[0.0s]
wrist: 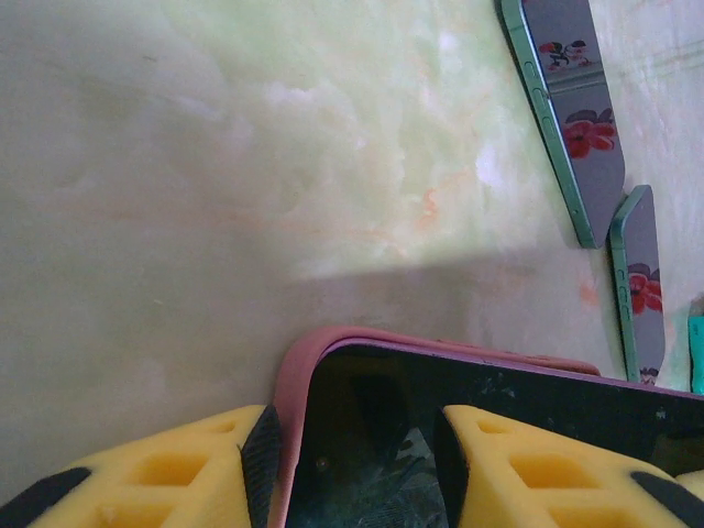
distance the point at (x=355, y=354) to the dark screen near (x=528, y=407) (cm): 6.1
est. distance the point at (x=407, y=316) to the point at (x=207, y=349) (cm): 6.5
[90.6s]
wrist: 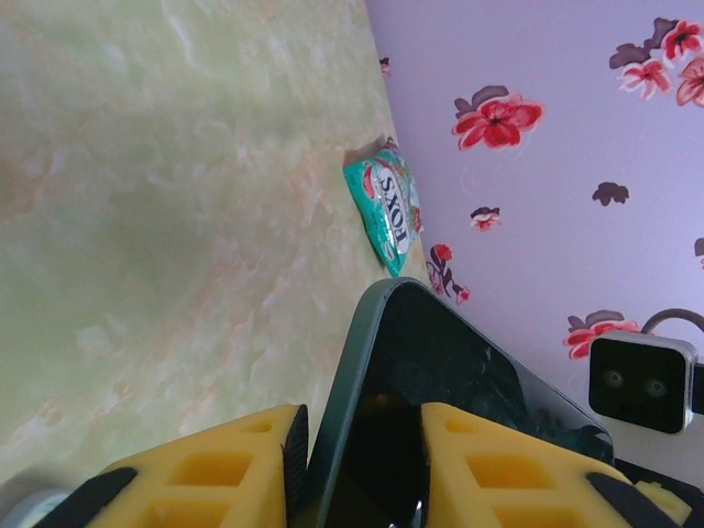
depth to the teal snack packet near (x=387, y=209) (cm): 46.7
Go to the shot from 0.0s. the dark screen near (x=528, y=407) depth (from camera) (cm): 12.7
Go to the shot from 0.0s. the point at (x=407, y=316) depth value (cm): 13.4
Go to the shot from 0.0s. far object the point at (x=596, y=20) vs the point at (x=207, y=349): point at (x=596, y=20)
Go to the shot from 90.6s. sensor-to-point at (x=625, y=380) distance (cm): 21.4
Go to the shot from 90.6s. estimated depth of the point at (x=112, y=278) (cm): 19.6
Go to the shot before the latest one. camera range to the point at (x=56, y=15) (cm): 7.1
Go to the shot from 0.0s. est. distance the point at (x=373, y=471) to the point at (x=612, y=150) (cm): 22.3
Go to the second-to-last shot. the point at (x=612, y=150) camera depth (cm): 23.7
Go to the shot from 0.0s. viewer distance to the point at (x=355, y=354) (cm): 10.1
